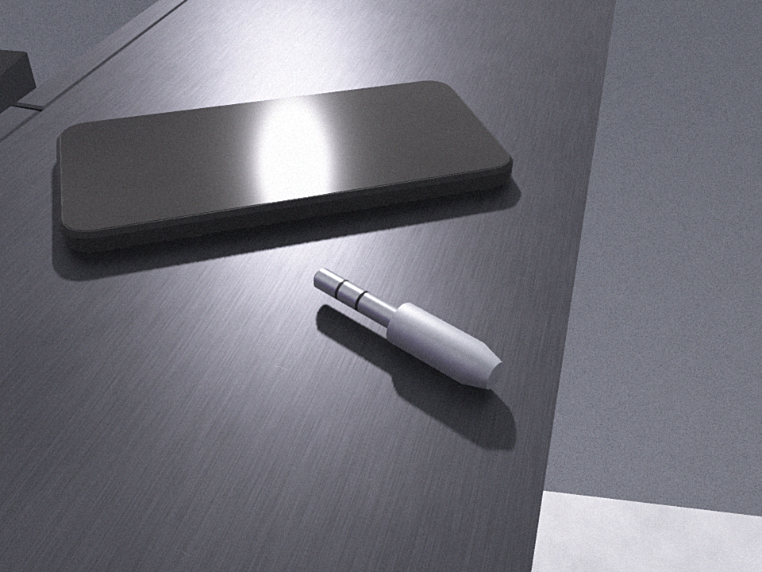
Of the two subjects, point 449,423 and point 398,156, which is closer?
point 449,423

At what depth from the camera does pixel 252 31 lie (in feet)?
1.248

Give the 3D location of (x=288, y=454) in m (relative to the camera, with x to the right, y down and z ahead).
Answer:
(-0.022, 0.040, 0.187)

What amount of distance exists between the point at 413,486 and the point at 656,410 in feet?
6.573

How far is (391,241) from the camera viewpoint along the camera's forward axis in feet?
0.831

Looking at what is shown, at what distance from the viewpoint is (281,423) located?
195 mm

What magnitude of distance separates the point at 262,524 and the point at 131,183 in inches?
5.30

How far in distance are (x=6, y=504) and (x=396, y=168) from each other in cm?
15.7

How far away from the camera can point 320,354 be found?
0.213 m

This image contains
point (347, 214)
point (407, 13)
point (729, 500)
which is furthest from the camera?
point (729, 500)

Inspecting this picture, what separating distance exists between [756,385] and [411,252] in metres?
2.130

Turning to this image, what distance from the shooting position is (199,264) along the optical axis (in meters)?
0.242

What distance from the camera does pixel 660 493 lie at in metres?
1.841

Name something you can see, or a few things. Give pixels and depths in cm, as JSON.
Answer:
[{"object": "plug", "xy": [419, 333], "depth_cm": 20.5}]

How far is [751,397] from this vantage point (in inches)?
81.90

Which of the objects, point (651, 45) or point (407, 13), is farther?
point (651, 45)

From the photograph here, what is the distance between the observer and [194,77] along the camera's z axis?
341 mm

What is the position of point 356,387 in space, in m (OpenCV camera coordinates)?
(-0.006, 0.026, 0.204)
